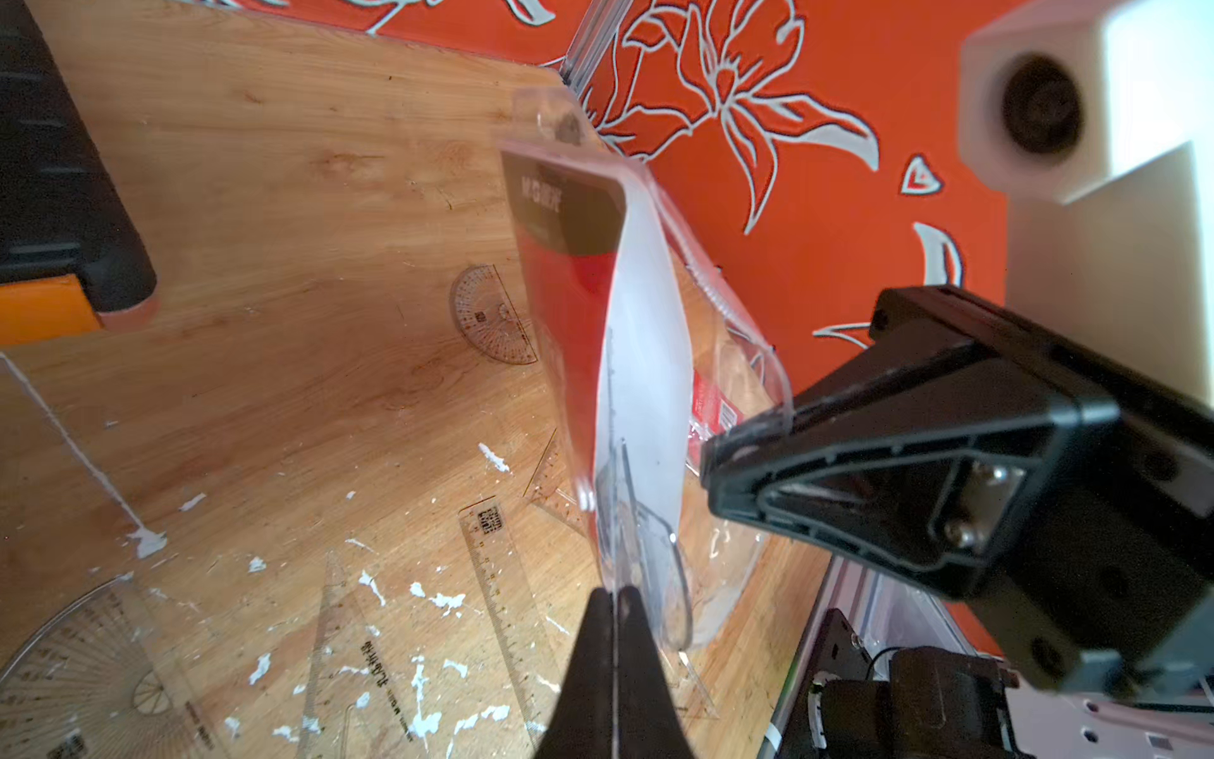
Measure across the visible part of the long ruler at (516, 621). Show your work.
Real size ≈ 2.9 cm
Edge pixels: (493, 629), (538, 614)
Apparent size = √((538 - 493)² + (629 - 614)²) = 47 px
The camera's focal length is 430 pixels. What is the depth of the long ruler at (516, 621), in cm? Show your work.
Distance from the camera = focal length · real size / apparent size = 430 · 2.9 / 47 = 26.5 cm
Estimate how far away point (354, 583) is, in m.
0.237
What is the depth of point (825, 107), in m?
0.500
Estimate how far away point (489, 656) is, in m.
0.259
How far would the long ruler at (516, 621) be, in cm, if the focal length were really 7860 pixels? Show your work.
Distance from the camera = focal length · real size / apparent size = 7860 · 2.9 / 47 = 485.0 cm
